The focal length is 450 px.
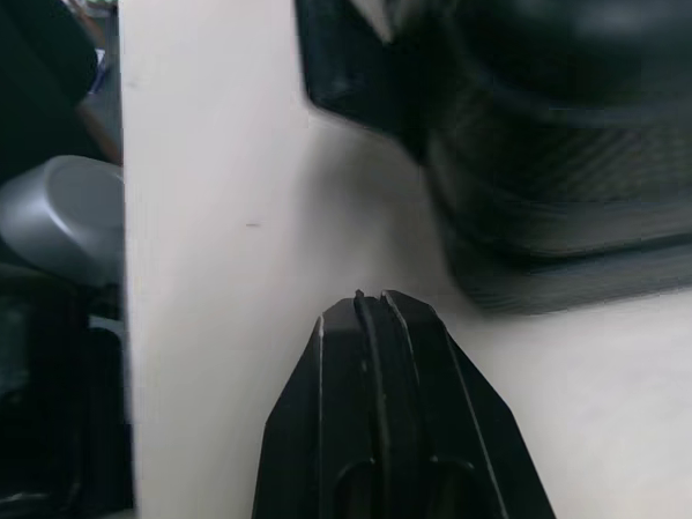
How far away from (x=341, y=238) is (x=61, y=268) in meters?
0.27

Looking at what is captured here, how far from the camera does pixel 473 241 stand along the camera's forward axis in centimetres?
7.0

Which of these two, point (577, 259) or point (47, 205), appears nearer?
point (577, 259)

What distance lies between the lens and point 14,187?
298 millimetres

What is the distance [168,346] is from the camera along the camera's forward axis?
3.74 inches

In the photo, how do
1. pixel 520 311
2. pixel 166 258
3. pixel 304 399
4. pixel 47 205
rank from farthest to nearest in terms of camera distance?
pixel 47 205
pixel 166 258
pixel 520 311
pixel 304 399

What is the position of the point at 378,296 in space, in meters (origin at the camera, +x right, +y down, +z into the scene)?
(0.007, 0.008, 0.100)

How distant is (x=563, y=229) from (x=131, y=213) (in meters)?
0.10

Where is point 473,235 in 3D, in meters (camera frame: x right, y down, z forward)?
(0.019, -0.004, 0.069)

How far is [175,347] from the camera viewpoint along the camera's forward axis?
0.312 ft

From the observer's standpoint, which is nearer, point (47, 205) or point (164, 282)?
point (164, 282)

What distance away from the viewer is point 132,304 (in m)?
0.10

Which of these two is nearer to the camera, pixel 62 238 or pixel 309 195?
pixel 309 195

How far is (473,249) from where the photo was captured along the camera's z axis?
0.235 feet

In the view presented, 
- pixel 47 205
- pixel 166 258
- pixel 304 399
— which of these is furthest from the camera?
pixel 47 205

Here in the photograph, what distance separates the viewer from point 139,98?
0.13 m

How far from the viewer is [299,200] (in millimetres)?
114

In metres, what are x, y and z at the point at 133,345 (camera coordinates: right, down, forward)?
(-0.043, 0.017, 0.090)

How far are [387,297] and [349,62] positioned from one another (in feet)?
0.13

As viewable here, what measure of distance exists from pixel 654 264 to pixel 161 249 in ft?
0.33

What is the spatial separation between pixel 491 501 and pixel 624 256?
0.139 ft

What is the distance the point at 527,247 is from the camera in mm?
65

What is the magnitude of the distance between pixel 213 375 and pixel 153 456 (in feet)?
0.06
